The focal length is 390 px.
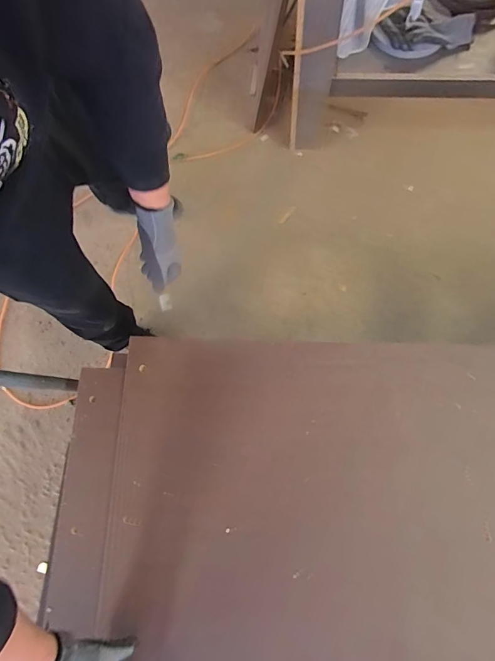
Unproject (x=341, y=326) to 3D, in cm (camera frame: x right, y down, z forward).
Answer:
(32.3, -1.4, 134.1)

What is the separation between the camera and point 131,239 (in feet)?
4.90

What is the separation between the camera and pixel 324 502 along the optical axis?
0.68m

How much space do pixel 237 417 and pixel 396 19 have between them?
1301 millimetres

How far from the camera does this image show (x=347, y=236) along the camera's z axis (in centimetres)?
148.2

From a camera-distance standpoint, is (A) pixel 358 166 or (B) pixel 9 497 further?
(A) pixel 358 166

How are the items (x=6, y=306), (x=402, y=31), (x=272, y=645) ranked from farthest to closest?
(x=6, y=306)
(x=402, y=31)
(x=272, y=645)

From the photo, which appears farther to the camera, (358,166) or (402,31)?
(358,166)

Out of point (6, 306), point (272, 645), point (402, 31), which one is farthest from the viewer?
point (6, 306)

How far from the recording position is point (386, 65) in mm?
1215

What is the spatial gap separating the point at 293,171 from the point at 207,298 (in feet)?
2.08

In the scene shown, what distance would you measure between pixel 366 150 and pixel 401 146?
13.2 cm

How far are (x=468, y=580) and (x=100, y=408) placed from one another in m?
0.71

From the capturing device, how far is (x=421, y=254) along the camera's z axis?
4.747 ft

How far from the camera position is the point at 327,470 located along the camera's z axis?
69.2 cm

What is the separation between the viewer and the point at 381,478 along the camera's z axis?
2.250 ft

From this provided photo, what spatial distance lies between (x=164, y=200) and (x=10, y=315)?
1161 millimetres

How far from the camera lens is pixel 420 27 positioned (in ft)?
3.94

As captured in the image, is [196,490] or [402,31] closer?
[196,490]

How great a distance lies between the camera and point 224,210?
1486 millimetres

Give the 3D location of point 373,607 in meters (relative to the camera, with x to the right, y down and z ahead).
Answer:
(0.205, 0.450, 0.633)

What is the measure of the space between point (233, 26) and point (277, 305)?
4.282ft

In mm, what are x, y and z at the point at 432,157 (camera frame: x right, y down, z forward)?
(714, -665, 1501)
